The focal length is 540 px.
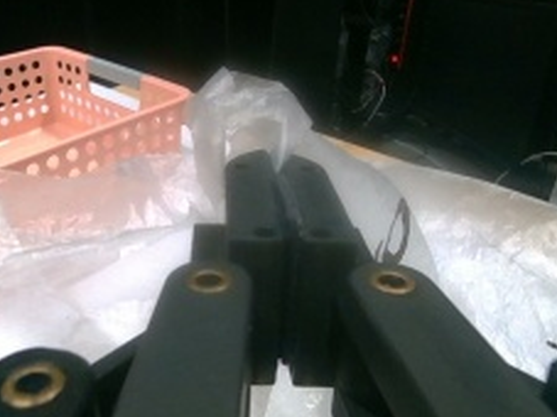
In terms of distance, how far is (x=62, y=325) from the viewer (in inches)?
12.05

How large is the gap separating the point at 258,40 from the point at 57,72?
3.586 ft

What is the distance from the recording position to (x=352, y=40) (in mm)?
1929

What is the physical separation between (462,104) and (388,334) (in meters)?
1.962

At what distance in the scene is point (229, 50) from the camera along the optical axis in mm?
1572

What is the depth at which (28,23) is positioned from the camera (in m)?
1.305

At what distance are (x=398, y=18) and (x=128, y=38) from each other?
100.4 centimetres

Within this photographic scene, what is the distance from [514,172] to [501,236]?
1.521 meters

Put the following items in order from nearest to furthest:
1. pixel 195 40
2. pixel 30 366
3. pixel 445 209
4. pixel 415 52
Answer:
pixel 30 366 < pixel 445 209 < pixel 195 40 < pixel 415 52

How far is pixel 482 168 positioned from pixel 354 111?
48.2 centimetres

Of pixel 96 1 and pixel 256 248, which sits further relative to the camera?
pixel 96 1

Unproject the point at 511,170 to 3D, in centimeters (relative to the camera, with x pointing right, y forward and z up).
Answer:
(73.6, 177.0, 12.4)

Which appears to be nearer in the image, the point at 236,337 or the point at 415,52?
the point at 236,337

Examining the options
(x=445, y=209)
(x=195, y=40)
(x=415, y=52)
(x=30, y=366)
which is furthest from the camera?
(x=415, y=52)

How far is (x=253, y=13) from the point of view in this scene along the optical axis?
4.927 ft

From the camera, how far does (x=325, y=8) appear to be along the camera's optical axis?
1.699 metres

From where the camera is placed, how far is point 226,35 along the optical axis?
155.7 centimetres

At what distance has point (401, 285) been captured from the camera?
7.5cm

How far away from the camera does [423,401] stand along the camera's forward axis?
0.056m

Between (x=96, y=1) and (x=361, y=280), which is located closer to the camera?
(x=361, y=280)

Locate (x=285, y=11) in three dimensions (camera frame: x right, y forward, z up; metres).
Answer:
(0.019, 1.540, 0.578)

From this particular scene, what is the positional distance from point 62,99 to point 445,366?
54.0 cm

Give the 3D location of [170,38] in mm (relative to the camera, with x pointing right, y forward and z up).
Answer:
(-310, 1484, 489)
